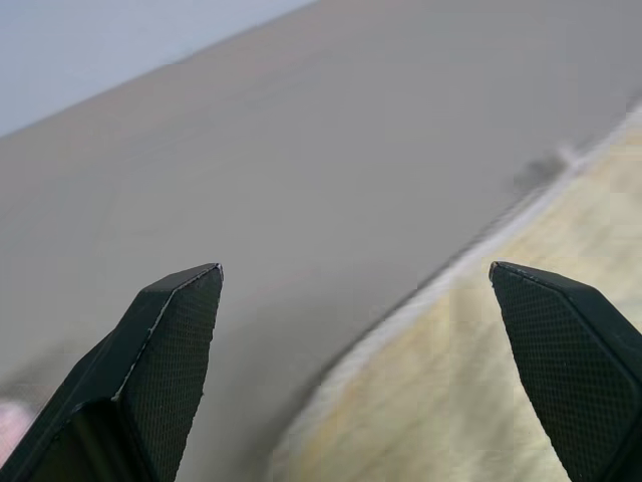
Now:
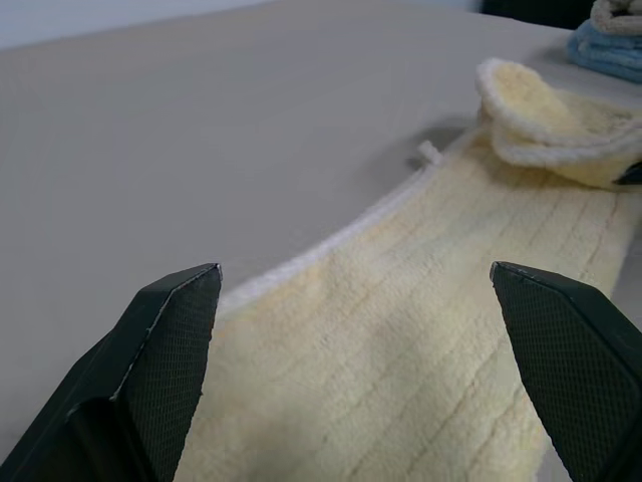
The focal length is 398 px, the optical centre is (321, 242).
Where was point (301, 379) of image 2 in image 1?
hidden
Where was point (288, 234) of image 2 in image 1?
[490, 204]
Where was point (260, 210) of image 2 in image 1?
[454, 184]
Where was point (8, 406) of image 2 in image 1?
[312, 352]
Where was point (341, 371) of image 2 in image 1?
hidden
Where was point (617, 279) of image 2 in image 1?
out of view
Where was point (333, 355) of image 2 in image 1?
hidden
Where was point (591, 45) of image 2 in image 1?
out of view
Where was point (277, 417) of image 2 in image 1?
hidden
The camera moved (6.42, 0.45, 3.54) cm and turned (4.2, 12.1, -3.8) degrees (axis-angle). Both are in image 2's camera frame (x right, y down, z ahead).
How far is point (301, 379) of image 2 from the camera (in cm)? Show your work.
Same point in image 1: hidden, so can't triangulate
Depth ≈ 13.9 cm
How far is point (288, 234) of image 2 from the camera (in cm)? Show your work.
Same point in image 1: (490, 204)
Lens distortion: small
Corrected for the turn = (490, 204) rotated by (-4.2, -12.1, 3.8) degrees = (398, 243)
Parallax in x = 398 − 288 = 110 px
Pixels from centre = 398 − 321 = 77 px
Depth = (focal length × move right − pixels from centre × move ahead) / parallax = (398 × 6.42 − 77 × 3.54) / 110 = (2555.16 − 272.58) / 110 = 2282.58 / 110 = 20.8 cm
